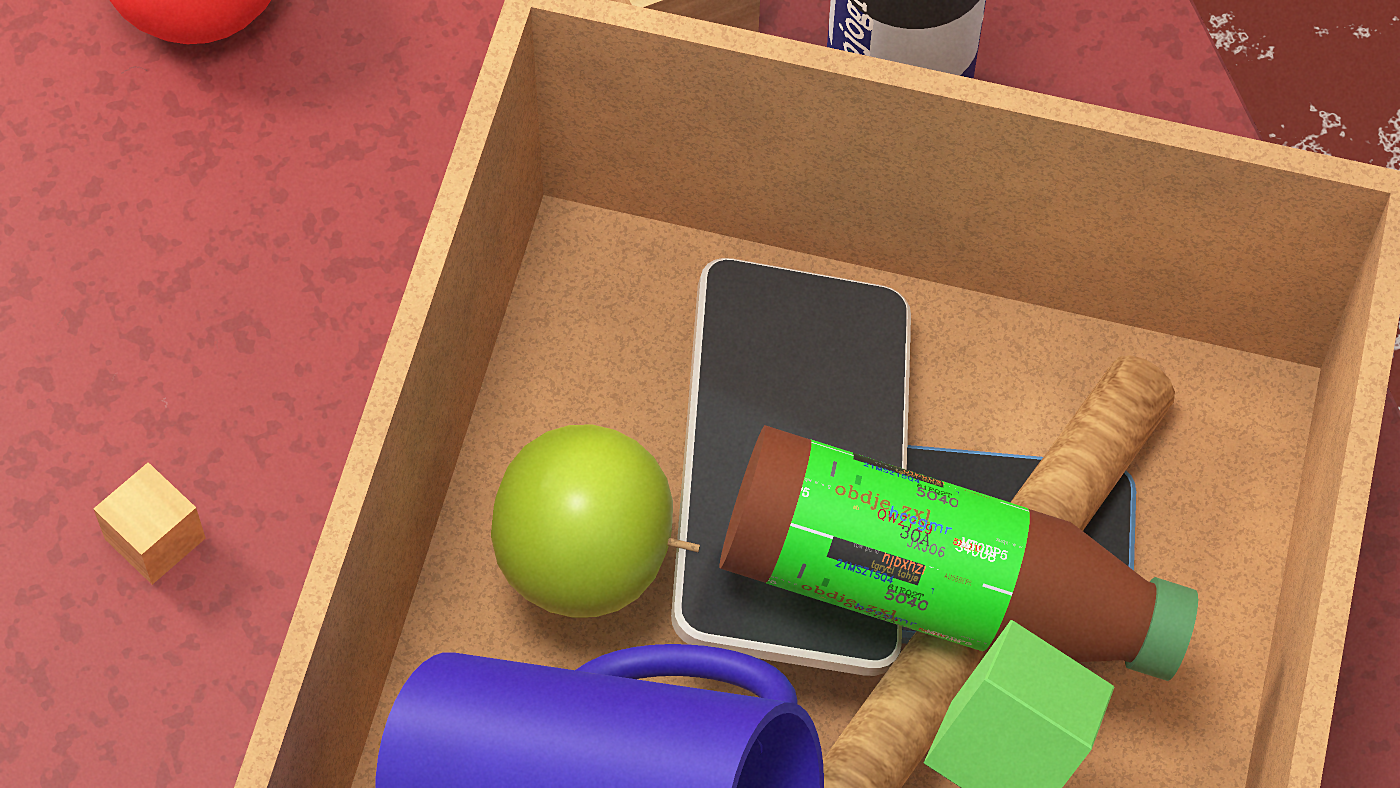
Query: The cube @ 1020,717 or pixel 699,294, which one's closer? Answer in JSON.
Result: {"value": "cube @ 1020,717"}
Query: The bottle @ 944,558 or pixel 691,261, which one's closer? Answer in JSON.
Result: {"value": "bottle @ 944,558"}
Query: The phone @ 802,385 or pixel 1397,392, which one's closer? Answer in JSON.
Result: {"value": "phone @ 802,385"}
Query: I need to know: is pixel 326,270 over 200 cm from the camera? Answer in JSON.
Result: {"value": false}
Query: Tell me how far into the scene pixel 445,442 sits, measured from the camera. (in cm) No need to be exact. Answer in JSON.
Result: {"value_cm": 103}
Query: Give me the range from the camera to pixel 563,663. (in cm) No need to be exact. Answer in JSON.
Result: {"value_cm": 102}
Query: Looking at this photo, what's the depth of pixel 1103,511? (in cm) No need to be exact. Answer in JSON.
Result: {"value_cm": 104}
